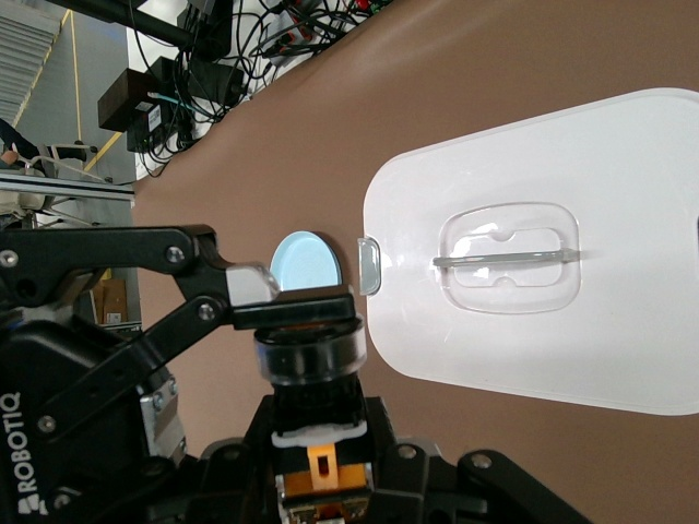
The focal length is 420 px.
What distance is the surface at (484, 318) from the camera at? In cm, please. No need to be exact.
39
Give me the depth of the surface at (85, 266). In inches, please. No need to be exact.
5
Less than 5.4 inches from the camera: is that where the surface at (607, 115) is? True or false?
False
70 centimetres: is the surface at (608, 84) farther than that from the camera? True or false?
False
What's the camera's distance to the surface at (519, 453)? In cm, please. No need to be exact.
51
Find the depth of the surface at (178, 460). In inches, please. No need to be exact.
6
